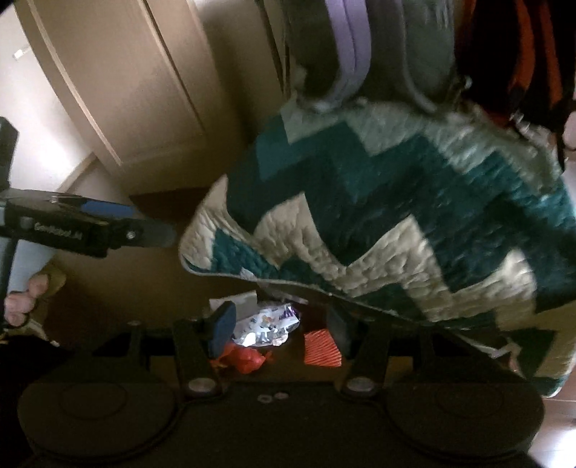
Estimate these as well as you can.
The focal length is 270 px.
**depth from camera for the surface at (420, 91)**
That's 0.380 m.

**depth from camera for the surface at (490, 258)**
That's 0.236 m.

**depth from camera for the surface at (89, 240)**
That's 0.138 m.

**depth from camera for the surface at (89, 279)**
That's 0.915 m.

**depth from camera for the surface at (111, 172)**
That's 1.064 m.

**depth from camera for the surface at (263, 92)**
That's 0.686 m.

